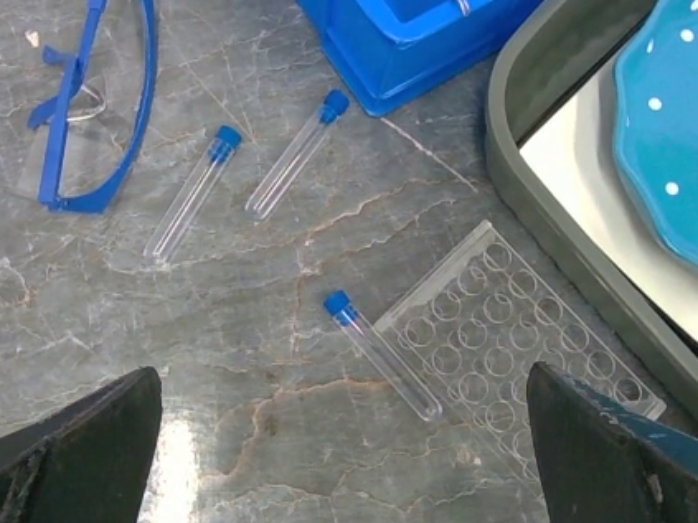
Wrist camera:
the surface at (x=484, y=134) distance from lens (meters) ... 0.39
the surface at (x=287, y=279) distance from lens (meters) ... 0.35
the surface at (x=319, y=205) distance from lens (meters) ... 0.36
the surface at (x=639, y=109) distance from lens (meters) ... 0.35
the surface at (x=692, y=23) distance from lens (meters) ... 0.36
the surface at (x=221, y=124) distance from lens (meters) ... 0.37
